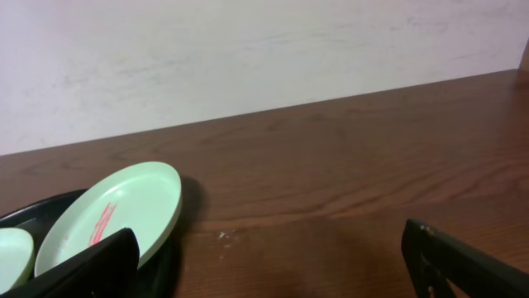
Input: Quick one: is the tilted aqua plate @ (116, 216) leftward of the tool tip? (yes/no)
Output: yes
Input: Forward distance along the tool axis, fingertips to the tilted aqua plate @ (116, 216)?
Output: 8.3 in
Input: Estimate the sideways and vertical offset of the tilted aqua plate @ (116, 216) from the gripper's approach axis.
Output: left 7.7 in, down 6.2 in
